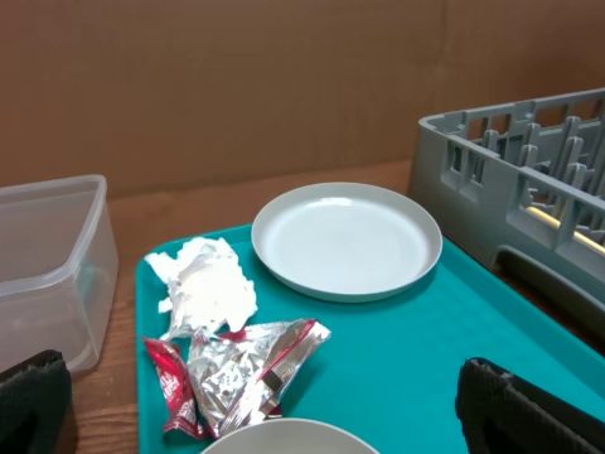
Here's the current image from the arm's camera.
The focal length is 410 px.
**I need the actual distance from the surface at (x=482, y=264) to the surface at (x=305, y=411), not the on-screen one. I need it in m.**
I get 0.240 metres.

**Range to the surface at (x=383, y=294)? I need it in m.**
I'd say 0.363 metres.

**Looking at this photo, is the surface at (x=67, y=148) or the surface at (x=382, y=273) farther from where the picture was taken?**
The surface at (x=67, y=148) lies farther out.

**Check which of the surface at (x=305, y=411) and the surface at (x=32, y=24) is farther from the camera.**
The surface at (x=32, y=24) is further away.

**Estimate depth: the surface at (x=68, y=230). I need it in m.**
The surface at (x=68, y=230) sits about 0.400 metres away.

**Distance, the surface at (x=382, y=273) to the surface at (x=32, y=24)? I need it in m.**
About 0.507 metres, straight-line.

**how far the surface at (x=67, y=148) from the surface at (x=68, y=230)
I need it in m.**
Looks like 0.206 metres.

